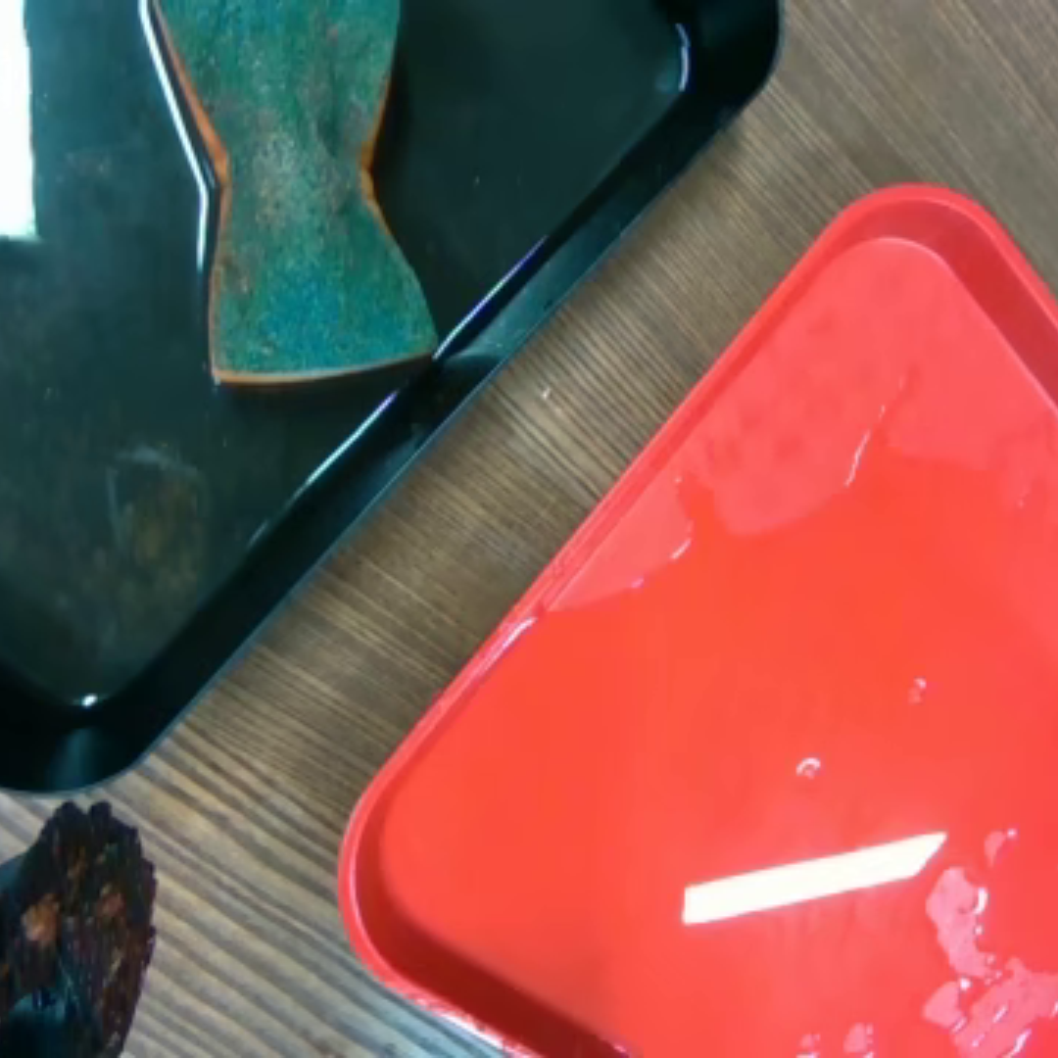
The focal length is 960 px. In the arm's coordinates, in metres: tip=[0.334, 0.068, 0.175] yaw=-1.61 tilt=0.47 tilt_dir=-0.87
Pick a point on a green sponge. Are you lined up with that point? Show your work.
Green sponge: pixel (283, 60)
Where the gripper would land: (384, 559)
Offset right in the picture ~ -0.024 m
Offset up in the picture ~ 0.119 m
Picture right, in the arm's axes = (cos(yaw), sin(yaw)) = (cos(-1.61), sin(-1.61)) = (-0.039, -0.999)
Picture up, in the arm's axes = (-sin(yaw), cos(yaw)) = (0.999, -0.039)
Move = offset right * picture right + offset up * picture up = -0.024 * (-0.039, -0.999) + 0.119 * (0.999, -0.039) = (0.120, 0.019) m
Goal = tip + move = (0.334, 0.068) + (0.120, 0.019) = (0.454, 0.087) m
Length of the move = sqrt(0.120**2 + 0.019**2) = 0.121 m
Lined up (within 0.02 m)? 0.121 >= 0.02, so no
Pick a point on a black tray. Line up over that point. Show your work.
Black tray: pixel (10, 524)
Where the gripper would land: (384, 559)
Offset right in the picture ~ -0.091 m
Offset up in the picture ~ 0.013 m
Picture right, in the arm's axes = (cos(yaw), sin(yaw)) = (cos(-1.61), sin(-1.61)) = (-0.039, -0.999)
Picture up, in the arm's axes = (-sin(yaw), cos(yaw)) = (0.999, -0.039)
Move = offset right * picture right + offset up * picture up = -0.091 * (-0.039, -0.999) + 0.013 * (0.999, -0.039) = (0.017, 0.090) m
Goal = tip + move = (0.334, 0.068) + (0.017, 0.090) = (0.351, 0.158) m
Length of the move = sqrt(0.017**2 + 0.090**2) = 0.092 m
Lined up before moving (within 0.02 m)? 0.092 >= 0.02, so no
